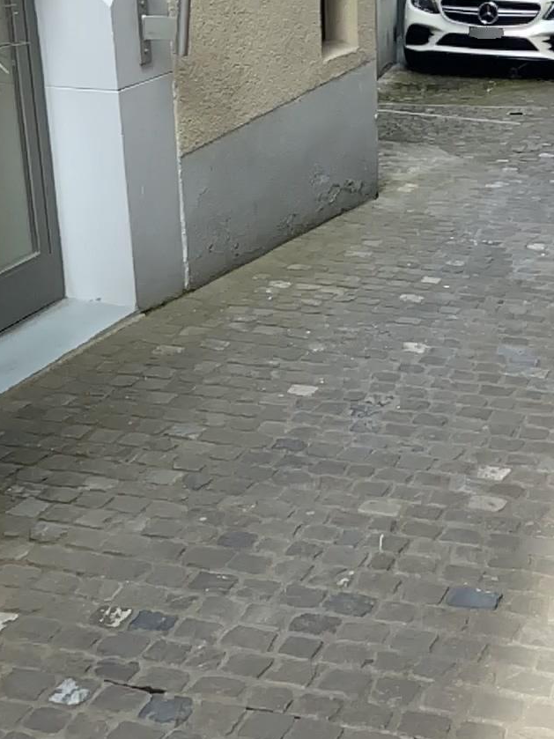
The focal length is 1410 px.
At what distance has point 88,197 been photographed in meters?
4.95

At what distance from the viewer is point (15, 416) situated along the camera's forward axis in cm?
424

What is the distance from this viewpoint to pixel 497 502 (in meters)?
3.61

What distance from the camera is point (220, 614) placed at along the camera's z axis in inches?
121

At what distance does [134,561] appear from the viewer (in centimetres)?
332

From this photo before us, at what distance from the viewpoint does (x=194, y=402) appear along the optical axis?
4.31 metres

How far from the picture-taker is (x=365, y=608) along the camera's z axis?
10.2 feet

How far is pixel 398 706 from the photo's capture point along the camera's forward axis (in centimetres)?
273

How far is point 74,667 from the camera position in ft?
9.45
